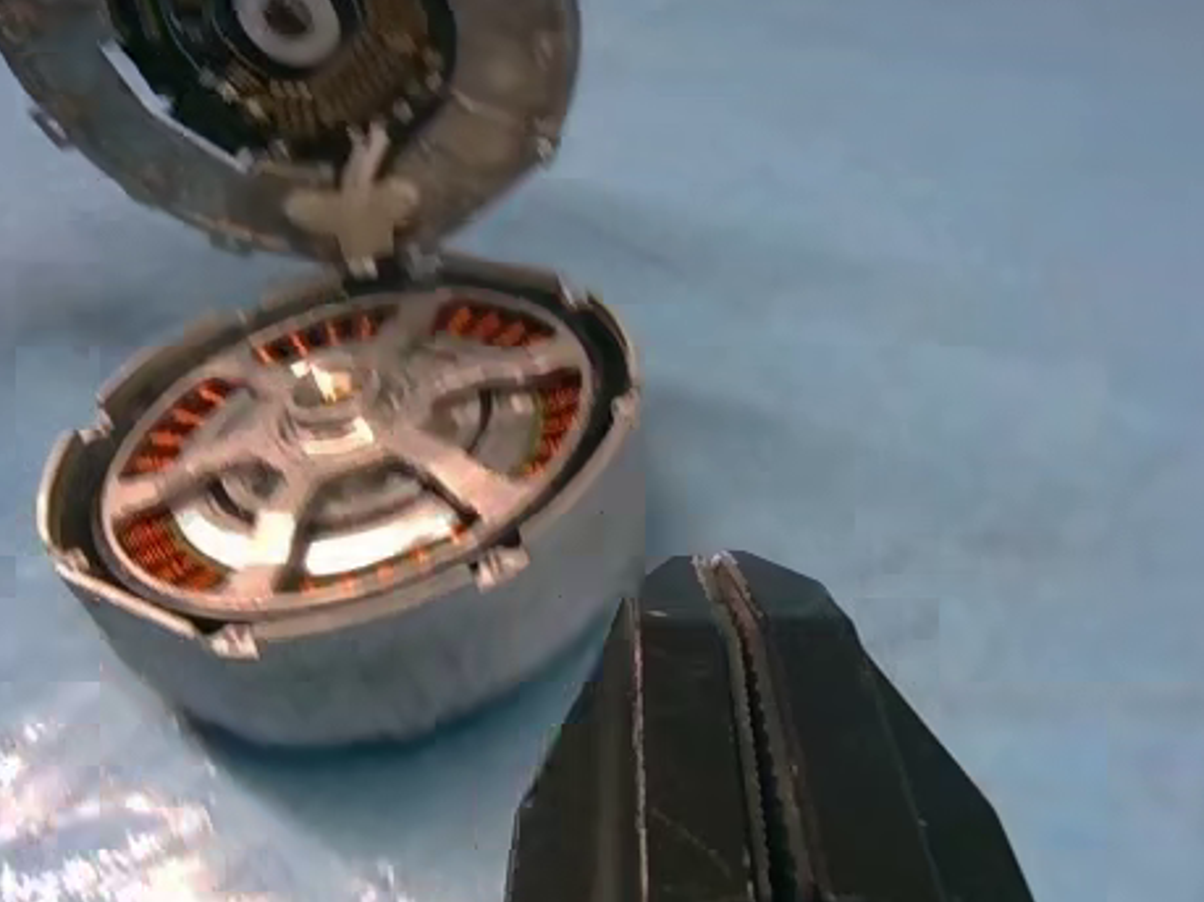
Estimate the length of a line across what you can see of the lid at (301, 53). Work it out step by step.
Real size ≈ 9.6 cm
Endpoints: (3, 53), (575, 53)
Size in the image = 575 - 3 = 572 px
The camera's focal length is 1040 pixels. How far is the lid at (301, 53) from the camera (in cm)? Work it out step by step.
Distance = focal length × real size / size in the image = 1040 × 9.6 / 572 = 17.5 cm
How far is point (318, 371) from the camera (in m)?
0.18
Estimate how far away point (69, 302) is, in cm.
28.1
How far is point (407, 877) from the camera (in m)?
0.15
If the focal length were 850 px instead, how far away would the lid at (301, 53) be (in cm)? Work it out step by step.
Distance = focal length × real size / size in the image = 850 × 9.6 / 572 = 14.3 cm
